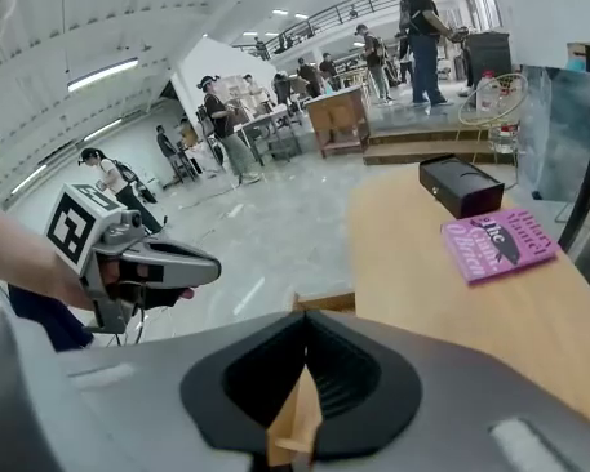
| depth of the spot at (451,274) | 33 centimetres. |
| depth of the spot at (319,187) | 183 centimetres. |
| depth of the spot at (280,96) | 310 centimetres. |
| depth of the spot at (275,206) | 185 centimetres. |
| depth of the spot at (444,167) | 48 centimetres. |
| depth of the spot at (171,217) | 290 centimetres. |
